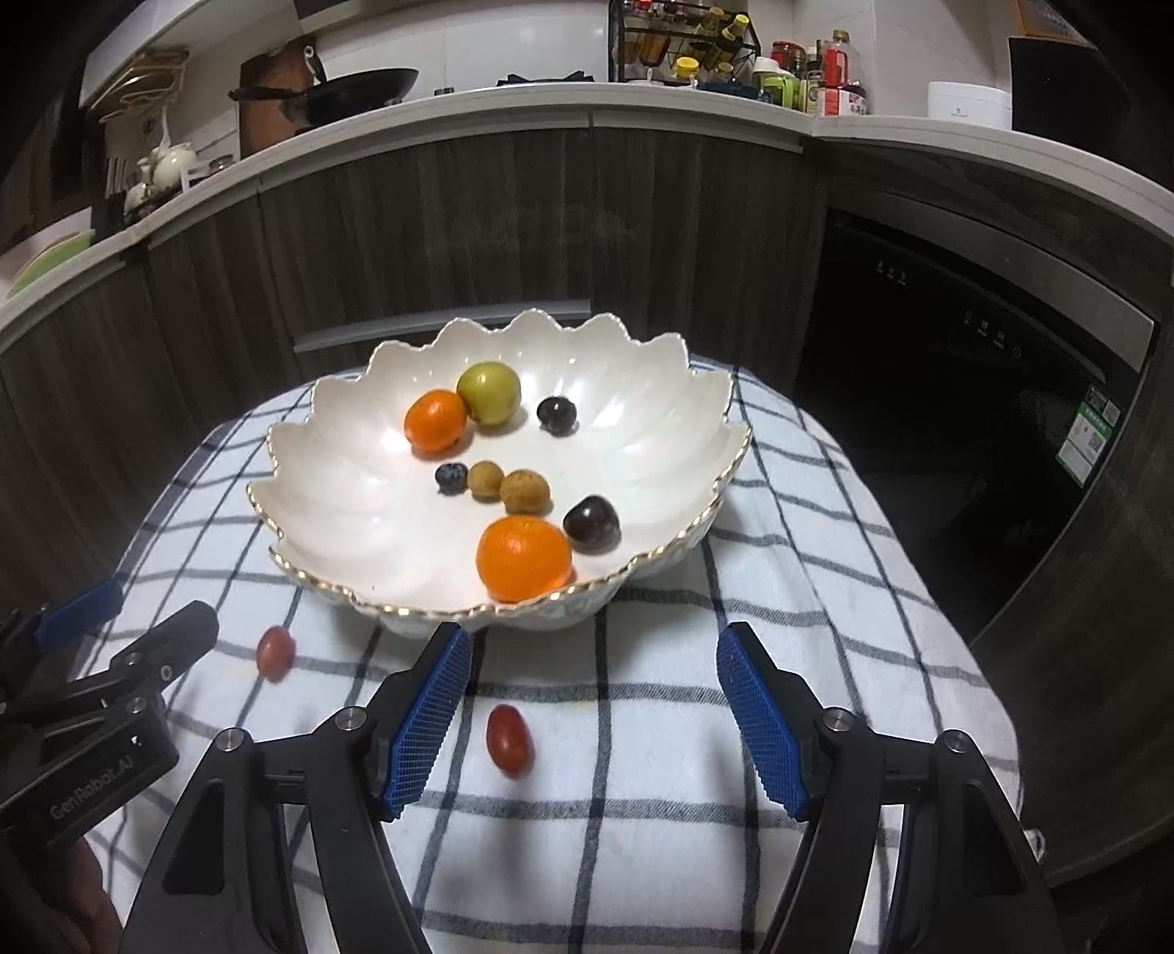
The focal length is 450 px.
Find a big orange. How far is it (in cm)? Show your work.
Position in the image: (523, 555)
Opposite edges: (477, 571), (568, 540)
Apparent size = sqrt((568 - 477)**2 + (571 - 540)**2) = 96 px
Physical size ~ 4.3 cm
Distance from the camera = focal length * physical size / apparent size = 450 * 4.3 / 96 = 20.2 cm
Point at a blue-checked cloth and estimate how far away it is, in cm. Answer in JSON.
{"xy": [642, 833], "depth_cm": 13.7}
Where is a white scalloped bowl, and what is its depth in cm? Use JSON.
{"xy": [356, 511], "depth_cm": 25.5}
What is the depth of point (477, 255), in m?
0.64
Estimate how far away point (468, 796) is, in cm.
14.8
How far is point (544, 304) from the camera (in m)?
0.71
